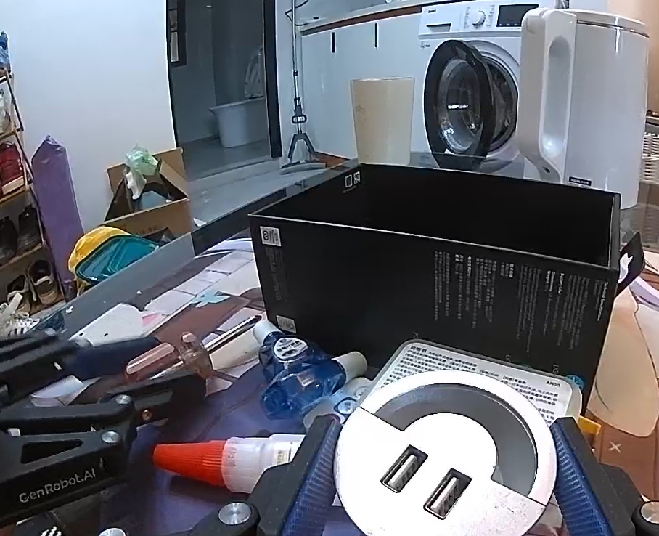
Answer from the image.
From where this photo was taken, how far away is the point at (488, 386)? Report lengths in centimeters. Somewhere near 11.5 centimeters.
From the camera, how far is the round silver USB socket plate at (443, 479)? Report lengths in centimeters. 9.6 centimeters.
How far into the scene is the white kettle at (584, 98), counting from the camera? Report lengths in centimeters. Its depth is about 38.2 centimeters.
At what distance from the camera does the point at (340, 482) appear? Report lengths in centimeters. 10.2 centimeters or so.
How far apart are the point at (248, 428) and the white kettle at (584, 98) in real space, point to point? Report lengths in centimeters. Straight line: 43.0 centimeters.
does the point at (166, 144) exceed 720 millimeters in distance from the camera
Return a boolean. True
